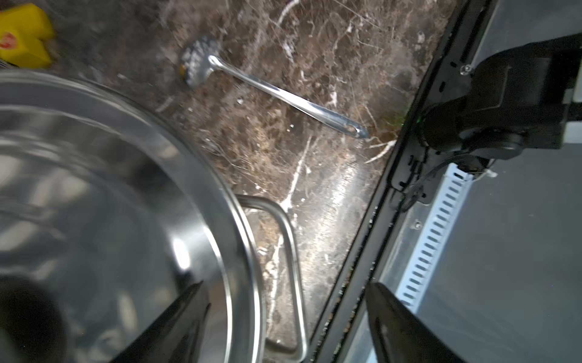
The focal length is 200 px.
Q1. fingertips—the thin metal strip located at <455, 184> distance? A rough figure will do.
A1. 34 cm

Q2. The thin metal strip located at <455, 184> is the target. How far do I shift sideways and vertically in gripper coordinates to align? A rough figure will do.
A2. right by 26 cm, then down by 6 cm

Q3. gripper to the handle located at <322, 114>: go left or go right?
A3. right

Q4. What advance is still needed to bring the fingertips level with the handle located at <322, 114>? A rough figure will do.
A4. 23 cm

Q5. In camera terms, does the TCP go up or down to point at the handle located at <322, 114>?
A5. up

